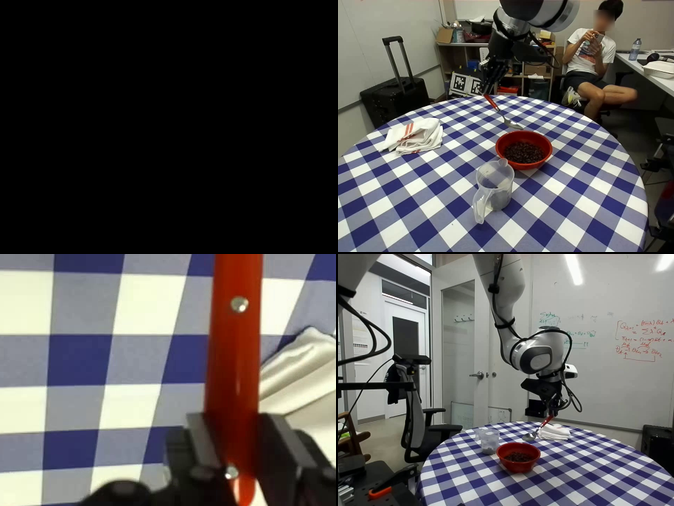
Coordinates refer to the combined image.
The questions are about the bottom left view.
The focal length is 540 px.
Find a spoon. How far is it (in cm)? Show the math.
Location: (234, 345)
Edge pixels: (210, 315), (261, 317)
Apparent size = sqrt((261 - 210)^2 + (317 - 315)^2) = 51 px
Physical size ≈ 1.5 cm
Distance = focal length * physical size / apparent size = 540 * 1.5 / 51 = 15.9 cm
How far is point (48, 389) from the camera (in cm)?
37.1
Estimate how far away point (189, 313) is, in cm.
35.1
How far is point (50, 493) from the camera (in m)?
0.446
